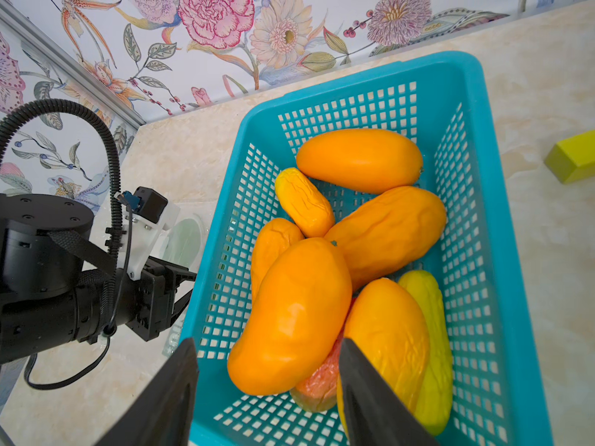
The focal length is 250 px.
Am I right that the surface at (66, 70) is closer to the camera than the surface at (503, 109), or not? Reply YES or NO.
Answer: NO
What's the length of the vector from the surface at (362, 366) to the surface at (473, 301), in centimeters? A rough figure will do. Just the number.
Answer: 17
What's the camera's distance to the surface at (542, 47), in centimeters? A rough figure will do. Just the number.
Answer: 34
